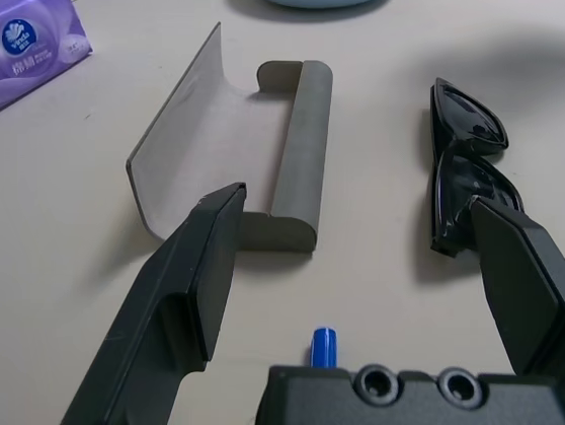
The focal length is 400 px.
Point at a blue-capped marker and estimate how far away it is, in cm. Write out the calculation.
Position in the image: (325, 339)
Edge pixels: (311, 347), (336, 347)
Span in the image = 336 − 311 = 25 px
True span ≈ 1.0 cm
Depth = focal length × true span ÷ span in the image = 400 × 1.0 ÷ 25 = 16.0 cm
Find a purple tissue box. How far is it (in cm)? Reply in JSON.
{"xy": [44, 40], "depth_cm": 32.3}
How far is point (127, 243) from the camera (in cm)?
21.2
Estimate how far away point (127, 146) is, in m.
0.273
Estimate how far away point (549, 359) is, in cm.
8.3
